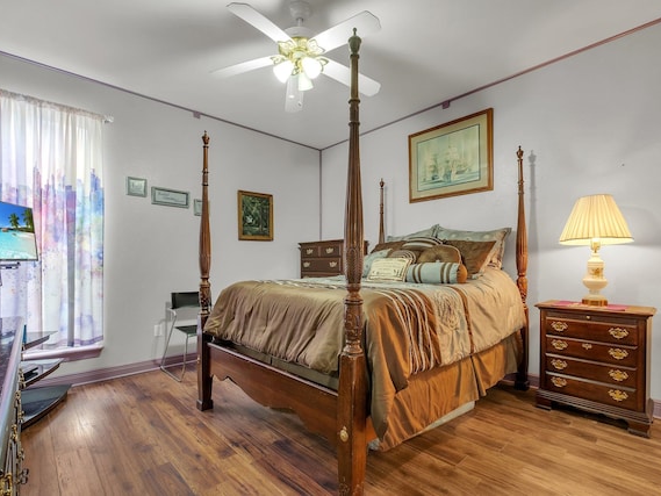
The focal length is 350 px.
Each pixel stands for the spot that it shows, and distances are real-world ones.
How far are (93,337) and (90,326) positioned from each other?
9cm

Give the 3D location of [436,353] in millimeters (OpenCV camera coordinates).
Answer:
(527, 525, 1726)

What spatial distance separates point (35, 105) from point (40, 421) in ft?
7.51

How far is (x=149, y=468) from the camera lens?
5.58 feet

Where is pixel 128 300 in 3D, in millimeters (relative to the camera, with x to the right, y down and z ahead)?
(-1813, 468, 3168)

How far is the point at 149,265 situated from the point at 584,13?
12.6 feet

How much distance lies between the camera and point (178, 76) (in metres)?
2.91

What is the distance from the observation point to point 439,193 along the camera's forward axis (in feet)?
11.2

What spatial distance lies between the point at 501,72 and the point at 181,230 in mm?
3225

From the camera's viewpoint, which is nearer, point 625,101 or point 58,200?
point 625,101

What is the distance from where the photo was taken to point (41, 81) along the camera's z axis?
2.76 m

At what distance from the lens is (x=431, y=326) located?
1751 mm

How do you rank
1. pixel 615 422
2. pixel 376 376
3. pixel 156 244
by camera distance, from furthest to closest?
pixel 156 244 → pixel 615 422 → pixel 376 376

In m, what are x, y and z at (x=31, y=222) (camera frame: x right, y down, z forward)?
(-1.80, -0.16, 2.14)

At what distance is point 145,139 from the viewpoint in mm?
3289

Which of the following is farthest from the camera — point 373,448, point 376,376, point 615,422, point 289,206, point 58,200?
point 289,206

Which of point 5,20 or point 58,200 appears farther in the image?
point 58,200

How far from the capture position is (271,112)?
11.8ft

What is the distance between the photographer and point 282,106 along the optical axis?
3472 millimetres

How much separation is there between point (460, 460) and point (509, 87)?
284cm

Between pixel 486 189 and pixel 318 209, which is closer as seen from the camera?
pixel 486 189

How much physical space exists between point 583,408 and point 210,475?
2.21 m

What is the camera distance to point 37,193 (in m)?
2.71
